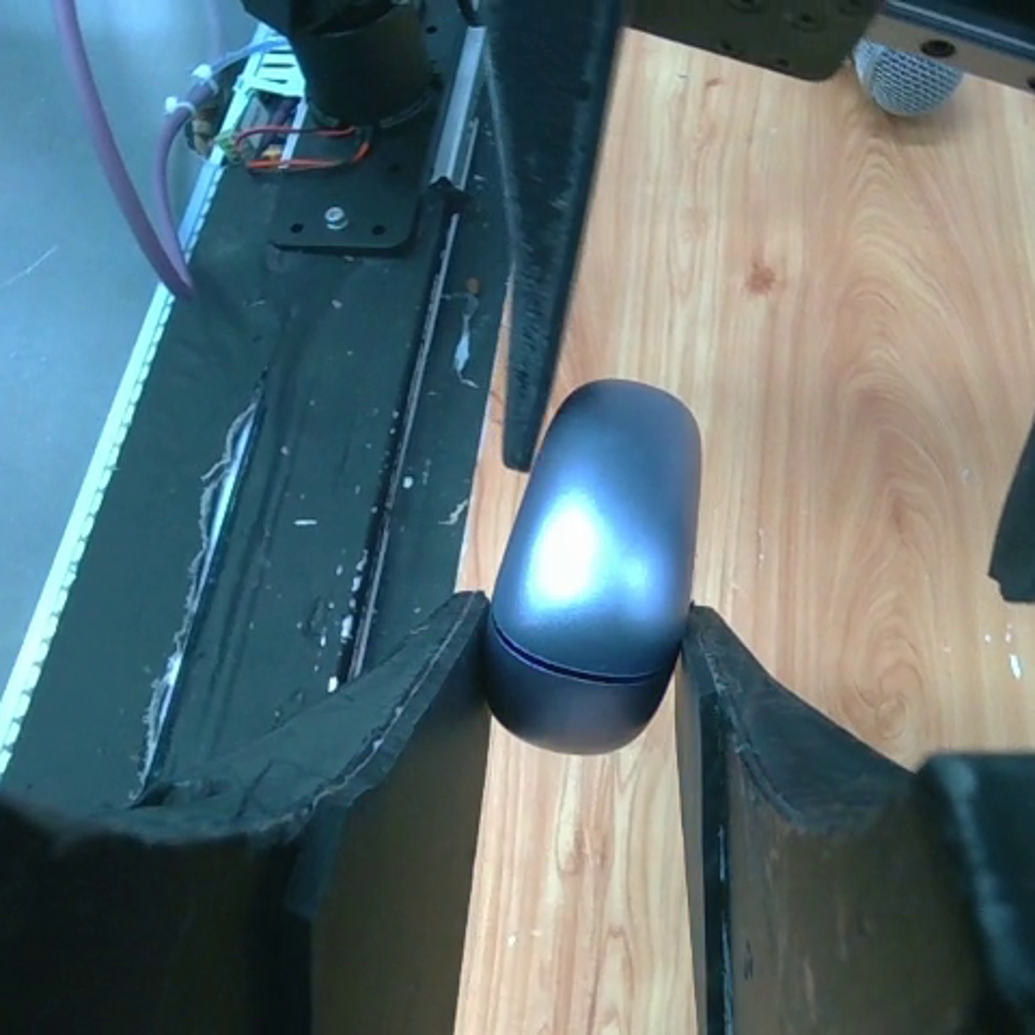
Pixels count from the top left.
What's the camera depth reading for the lilac case? Roughly is fine. Reply in plain English.
0.12 m, roughly.
Determine whether the lilac case is narrower than 0.01 m.
No.
Roughly how long would you say the lilac case is? Roughly is fine. Reply in plain English.
Around 0.06 m, longest side.
